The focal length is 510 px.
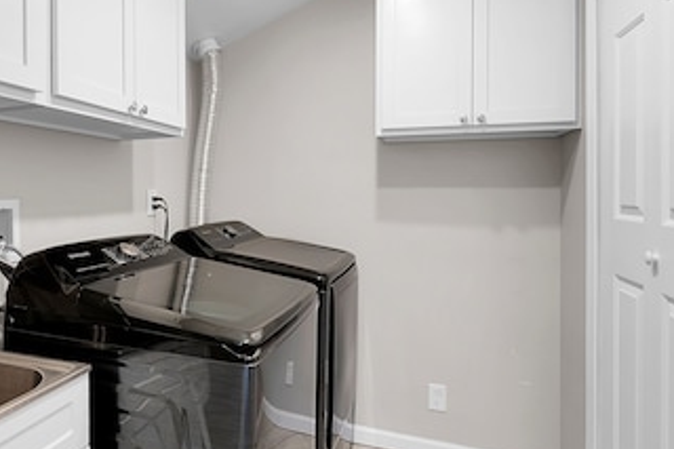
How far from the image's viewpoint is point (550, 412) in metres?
2.65

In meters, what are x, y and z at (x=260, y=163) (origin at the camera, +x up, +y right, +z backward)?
(0.35, -0.47, -2.88)

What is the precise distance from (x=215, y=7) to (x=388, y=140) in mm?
1088

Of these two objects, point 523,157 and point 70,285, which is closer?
point 70,285

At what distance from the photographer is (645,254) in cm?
163

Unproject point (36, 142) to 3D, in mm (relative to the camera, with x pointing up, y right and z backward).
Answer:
(289, -1061, -1639)

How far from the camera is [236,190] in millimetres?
2907

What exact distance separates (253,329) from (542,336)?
1.87m

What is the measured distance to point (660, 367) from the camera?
1.55 m

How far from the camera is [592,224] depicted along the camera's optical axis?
205cm

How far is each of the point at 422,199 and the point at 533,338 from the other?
2.75ft

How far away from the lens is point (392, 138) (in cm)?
258

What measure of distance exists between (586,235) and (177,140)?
6.28 feet

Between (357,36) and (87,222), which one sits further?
(357,36)

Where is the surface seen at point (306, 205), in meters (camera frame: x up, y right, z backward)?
(0.11, -0.20, -2.85)

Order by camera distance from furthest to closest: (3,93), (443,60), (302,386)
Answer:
(443,60)
(302,386)
(3,93)

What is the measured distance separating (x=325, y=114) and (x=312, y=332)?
1.43m

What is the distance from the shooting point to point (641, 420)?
5.45 feet

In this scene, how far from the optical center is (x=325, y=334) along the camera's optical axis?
6.49 ft

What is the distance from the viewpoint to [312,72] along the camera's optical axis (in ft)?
9.19

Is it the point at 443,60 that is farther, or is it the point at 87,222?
the point at 443,60

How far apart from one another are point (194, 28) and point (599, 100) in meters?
1.82

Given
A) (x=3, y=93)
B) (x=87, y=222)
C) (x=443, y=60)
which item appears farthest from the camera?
(x=443, y=60)
